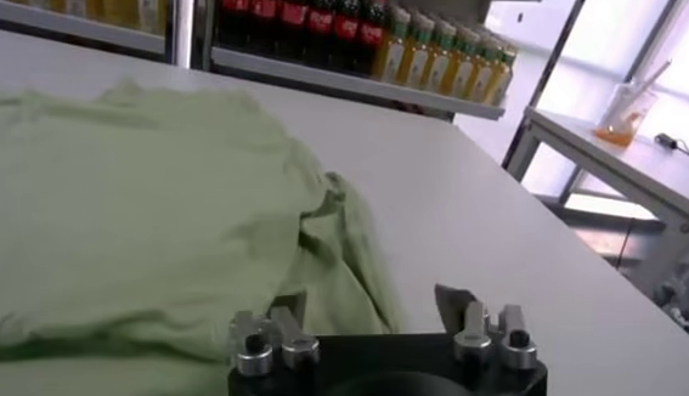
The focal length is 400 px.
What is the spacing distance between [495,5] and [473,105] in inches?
19.80

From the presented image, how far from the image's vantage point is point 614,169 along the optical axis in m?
0.841

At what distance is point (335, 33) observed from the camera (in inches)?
42.19

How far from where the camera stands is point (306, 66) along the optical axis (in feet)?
3.525

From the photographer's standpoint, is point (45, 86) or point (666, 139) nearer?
point (45, 86)

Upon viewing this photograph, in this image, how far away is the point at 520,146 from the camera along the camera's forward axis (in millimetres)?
1160

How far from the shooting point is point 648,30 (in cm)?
193.3

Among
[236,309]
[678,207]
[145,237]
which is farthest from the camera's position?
[678,207]

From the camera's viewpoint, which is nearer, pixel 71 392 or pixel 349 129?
pixel 71 392

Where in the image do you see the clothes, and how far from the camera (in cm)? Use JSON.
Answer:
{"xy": [129, 214], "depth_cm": 29.0}

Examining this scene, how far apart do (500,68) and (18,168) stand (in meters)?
1.194

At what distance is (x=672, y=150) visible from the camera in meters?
1.151

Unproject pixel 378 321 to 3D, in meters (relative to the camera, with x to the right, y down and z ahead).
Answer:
(0.022, 0.077, 0.249)

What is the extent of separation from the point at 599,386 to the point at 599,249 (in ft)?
7.504

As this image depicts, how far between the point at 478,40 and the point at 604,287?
3.158 feet

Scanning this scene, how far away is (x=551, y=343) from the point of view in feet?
0.902

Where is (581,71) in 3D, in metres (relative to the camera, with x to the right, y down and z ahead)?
(1.199, -0.642, 1.988)

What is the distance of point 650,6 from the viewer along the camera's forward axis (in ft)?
6.138
